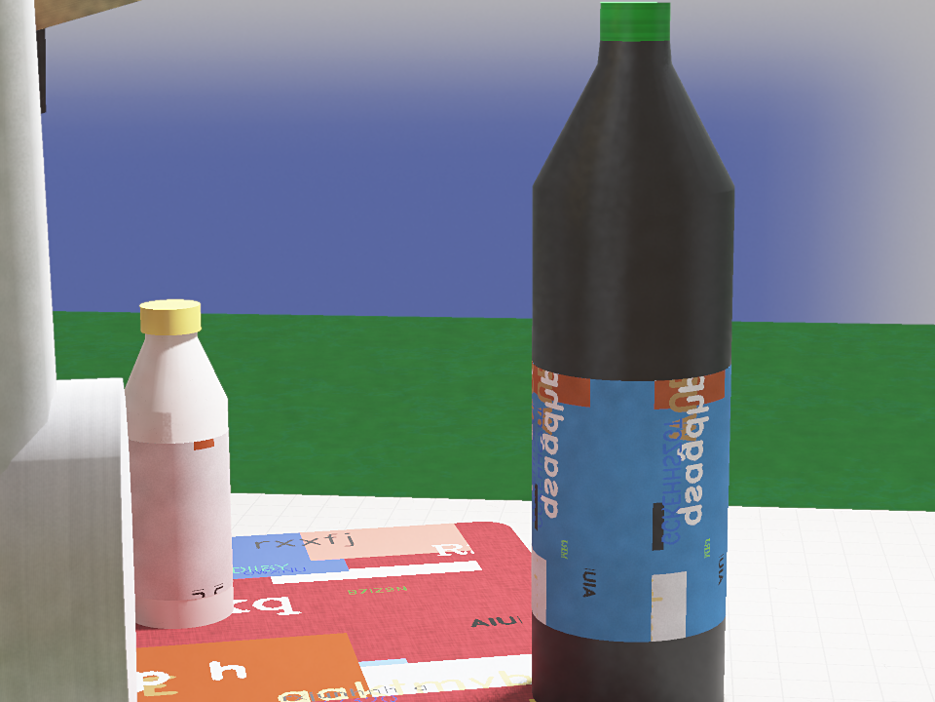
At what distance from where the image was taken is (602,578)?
0.805 m

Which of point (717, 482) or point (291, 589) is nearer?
point (717, 482)

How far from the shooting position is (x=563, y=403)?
2.629 feet

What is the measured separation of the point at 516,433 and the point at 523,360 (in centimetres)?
79.7

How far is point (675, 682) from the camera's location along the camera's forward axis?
815mm

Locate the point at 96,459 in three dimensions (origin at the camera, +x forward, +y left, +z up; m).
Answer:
(0.471, 0.093, -0.027)

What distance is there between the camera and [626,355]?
30.88 inches

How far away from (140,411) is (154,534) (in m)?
0.063

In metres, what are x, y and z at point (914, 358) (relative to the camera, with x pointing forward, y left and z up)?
(4.765, -1.138, -0.019)

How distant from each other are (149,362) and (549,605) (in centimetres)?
24.7

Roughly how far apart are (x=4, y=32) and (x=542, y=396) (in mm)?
411

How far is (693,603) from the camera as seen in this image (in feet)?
2.667

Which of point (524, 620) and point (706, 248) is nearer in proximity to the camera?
point (706, 248)

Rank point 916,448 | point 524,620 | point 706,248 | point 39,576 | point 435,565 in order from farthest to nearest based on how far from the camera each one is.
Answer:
point 916,448
point 435,565
point 524,620
point 706,248
point 39,576

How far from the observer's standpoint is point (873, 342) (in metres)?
4.976

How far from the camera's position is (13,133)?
17.68 inches

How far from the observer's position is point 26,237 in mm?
461

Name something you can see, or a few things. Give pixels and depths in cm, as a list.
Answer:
- bottle (178,474): 93.2 cm
